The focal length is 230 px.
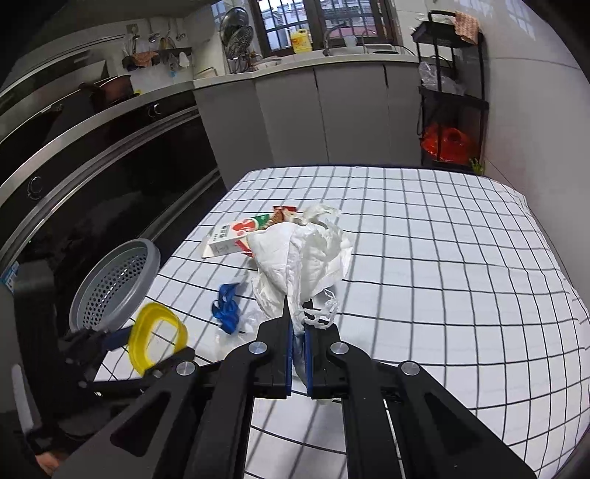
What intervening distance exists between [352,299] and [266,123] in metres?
1.261

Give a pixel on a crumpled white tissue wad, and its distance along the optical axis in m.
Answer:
(302, 255), 0.116 m

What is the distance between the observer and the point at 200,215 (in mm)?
843

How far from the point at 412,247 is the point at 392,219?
69 mm

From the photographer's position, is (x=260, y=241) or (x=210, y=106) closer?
(x=260, y=241)

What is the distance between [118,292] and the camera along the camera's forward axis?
17.46 inches

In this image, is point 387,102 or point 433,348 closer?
point 433,348

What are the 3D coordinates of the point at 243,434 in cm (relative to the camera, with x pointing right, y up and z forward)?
(-1.4, -4.9, 4.5)

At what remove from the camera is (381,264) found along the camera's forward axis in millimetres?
279

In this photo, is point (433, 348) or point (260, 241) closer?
point (260, 241)

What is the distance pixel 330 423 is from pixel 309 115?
1.287m

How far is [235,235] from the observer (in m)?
0.343

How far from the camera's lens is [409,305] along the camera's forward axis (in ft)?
0.742

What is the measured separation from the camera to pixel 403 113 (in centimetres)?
89.4

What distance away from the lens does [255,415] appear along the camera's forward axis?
0.168 m

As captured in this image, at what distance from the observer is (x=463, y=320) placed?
0.633 feet

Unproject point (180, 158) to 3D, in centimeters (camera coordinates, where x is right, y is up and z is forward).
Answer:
(-42.3, 34.0, 69.6)

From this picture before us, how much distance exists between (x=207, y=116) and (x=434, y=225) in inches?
36.05

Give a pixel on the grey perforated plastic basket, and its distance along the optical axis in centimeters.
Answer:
(114,287), 43.6 centimeters
